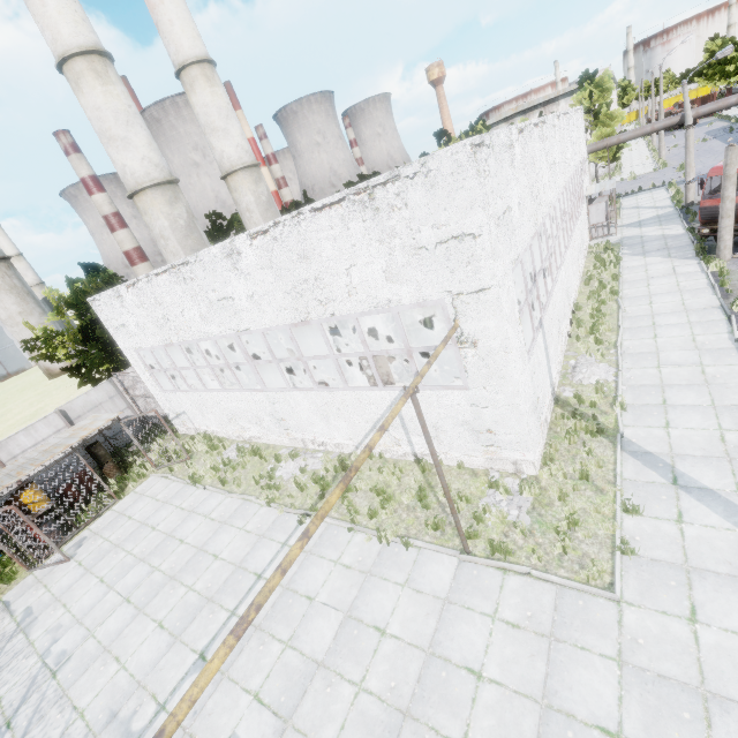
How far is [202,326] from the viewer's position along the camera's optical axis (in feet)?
44.8

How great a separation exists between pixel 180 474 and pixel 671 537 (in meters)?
17.0

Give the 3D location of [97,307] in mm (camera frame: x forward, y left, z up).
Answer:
(17078, 12568, 2855)

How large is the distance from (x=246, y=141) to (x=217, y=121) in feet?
6.62

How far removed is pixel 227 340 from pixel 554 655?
845 inches

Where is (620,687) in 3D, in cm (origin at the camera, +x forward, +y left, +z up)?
(568, -388, -490)

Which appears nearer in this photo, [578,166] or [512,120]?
[578,166]

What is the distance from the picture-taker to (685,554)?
6941 mm

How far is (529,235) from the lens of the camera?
10.1m

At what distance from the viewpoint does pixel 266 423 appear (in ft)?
49.7

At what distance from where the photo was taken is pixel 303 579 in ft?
30.7

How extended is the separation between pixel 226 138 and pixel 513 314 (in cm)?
2499

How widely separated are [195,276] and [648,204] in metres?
32.3

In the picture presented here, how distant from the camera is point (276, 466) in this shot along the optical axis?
46.8 feet

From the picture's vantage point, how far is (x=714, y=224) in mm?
16438

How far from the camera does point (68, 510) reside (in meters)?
16.5

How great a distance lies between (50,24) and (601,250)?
31.2 metres

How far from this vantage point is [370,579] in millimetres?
8711

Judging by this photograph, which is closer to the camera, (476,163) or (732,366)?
(476,163)

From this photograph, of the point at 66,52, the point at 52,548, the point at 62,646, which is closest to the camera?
the point at 62,646

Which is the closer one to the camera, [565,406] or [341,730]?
[341,730]

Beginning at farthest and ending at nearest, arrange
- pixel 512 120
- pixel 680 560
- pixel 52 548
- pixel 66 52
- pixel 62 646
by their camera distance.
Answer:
pixel 512 120 > pixel 66 52 > pixel 52 548 > pixel 62 646 > pixel 680 560

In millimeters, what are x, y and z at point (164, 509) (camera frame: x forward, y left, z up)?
(14297, 7930, -5428)
